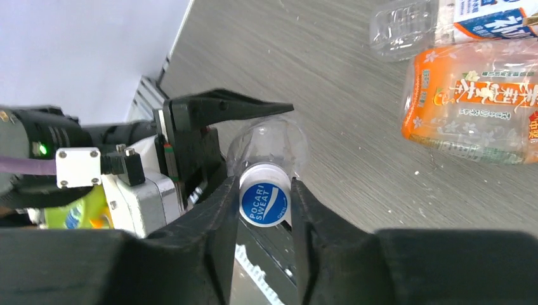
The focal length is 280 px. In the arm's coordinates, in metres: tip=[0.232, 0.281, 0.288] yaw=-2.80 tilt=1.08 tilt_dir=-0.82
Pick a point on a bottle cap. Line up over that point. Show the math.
Bottle cap: at (264, 181)
Spot straight below the gripper: (264, 184)
Gap right in the image ≈ 0.004 m
Gap up in the image ≈ 0.002 m
Image right, in the arm's axes = (cos(yaw), sin(yaw)) = (cos(-2.80), sin(-2.80)) = (-0.942, -0.335)
Image up, in the arm's axes = (-sin(yaw), cos(yaw)) = (0.335, -0.942)
Move = gap right × image right + gap up × image up = 0.004 × (-0.942, -0.335) + 0.002 × (0.335, -0.942) = (-0.003, -0.003) m
New position = tip + move = (0.232, 0.281) + (-0.003, -0.003) = (0.229, 0.278) m
Length of the move = √((-0.003)² + (-0.003)²) = 0.004 m
Lined up to begin with (within 0.02 m)? 0.004 < 0.02, so yes
